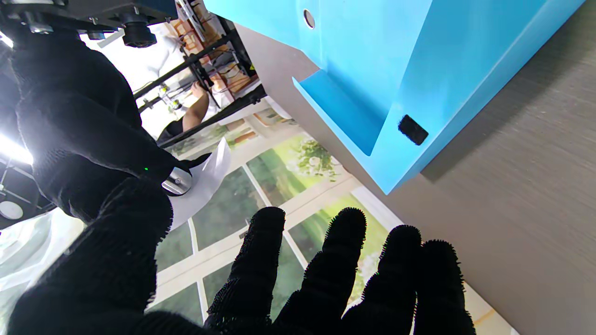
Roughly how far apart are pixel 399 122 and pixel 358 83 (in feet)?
0.51

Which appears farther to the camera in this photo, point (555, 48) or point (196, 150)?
point (196, 150)

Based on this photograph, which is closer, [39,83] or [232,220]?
[39,83]

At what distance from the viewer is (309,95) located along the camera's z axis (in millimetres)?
385

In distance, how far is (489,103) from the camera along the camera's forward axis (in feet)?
0.67

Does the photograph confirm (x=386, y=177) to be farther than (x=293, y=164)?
No

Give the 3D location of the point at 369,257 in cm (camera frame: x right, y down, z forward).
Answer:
(14.2, 14.5, 46.3)

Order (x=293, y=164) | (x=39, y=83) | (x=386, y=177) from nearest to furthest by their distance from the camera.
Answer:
1. (x=39, y=83)
2. (x=386, y=177)
3. (x=293, y=164)

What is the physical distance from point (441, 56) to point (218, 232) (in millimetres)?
548

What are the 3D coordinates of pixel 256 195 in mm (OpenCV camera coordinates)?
(-87, 44, 640)

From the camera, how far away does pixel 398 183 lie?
301mm

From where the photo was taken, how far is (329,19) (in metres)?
0.33

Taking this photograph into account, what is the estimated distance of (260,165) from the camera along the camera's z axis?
717mm

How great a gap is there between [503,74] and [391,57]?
136 mm

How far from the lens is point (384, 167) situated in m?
0.30

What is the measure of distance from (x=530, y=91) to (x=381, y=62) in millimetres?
150

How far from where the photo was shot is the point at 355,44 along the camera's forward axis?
312 millimetres

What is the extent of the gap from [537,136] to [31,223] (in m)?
1.23

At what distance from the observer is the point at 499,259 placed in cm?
30.2

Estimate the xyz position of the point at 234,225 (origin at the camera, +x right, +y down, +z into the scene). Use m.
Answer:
(-0.130, 0.111, 0.591)

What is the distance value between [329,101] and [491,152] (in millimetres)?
213

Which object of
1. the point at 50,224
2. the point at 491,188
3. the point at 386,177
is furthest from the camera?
the point at 50,224

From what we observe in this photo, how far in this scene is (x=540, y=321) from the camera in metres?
0.29
